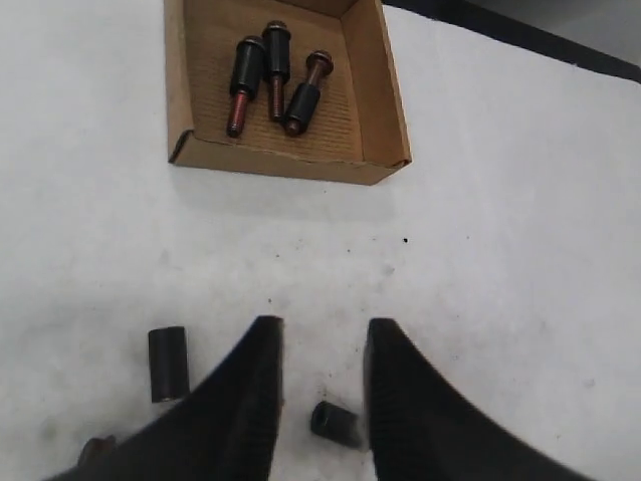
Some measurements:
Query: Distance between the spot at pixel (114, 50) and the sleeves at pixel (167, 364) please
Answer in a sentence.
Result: Taking depth into account, the spot at pixel (114, 50) and the sleeves at pixel (167, 364) are 18.8 cm apart.
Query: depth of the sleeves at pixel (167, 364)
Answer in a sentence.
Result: Measured from the camera, the sleeves at pixel (167, 364) is 23.9 cm away.
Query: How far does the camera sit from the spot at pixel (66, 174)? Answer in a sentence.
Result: The spot at pixel (66, 174) is at a depth of 25.9 cm.
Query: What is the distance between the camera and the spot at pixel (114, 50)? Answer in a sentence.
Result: From where the picture was taken, the spot at pixel (114, 50) is about 29.4 cm away.
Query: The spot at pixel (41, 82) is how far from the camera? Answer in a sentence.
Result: The spot at pixel (41, 82) has a depth from the camera of 26.8 cm.
